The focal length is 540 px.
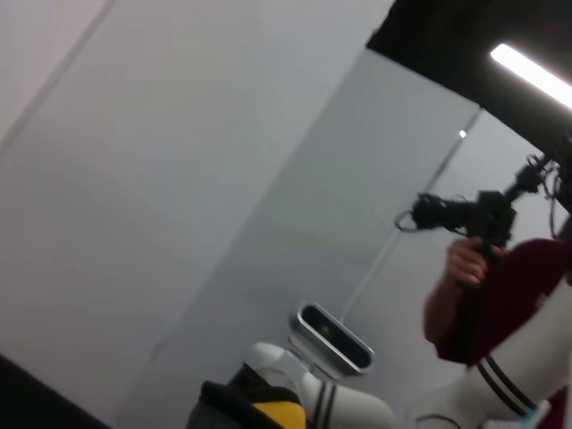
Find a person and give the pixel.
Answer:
[500, 296]

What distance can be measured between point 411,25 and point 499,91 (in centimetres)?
83.2

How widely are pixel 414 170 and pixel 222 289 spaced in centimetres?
67.1

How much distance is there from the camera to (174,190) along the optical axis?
83.9 cm

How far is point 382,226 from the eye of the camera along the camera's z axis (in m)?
1.444

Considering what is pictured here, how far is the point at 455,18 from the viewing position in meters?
3.937

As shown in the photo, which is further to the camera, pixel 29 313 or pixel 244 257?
pixel 244 257

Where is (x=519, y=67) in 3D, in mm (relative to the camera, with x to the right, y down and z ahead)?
(1586, -992, 3643)

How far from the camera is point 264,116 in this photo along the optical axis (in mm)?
870

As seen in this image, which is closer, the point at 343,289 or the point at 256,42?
the point at 256,42

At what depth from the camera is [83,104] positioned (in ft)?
2.685

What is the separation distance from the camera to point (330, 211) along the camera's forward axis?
1423 mm

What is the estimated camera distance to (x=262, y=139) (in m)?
0.869

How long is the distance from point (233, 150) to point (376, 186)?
2.238ft

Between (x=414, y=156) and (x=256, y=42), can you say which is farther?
(x=414, y=156)

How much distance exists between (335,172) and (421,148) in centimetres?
25.3

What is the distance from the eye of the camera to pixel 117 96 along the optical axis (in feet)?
2.719

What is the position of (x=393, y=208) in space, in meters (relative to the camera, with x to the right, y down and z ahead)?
(0.304, -0.022, 1.457)
